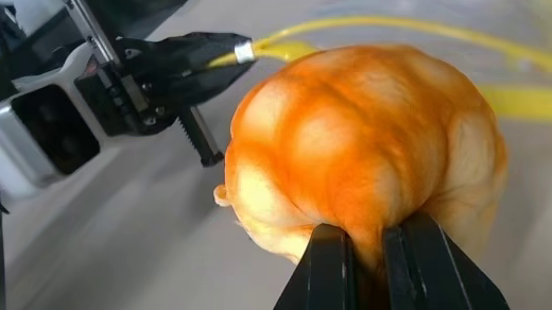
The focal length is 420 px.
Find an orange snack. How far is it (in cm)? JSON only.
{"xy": [364, 148], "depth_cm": 7.7}
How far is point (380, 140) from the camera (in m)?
0.078
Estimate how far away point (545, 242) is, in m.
0.154
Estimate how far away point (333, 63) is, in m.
0.092
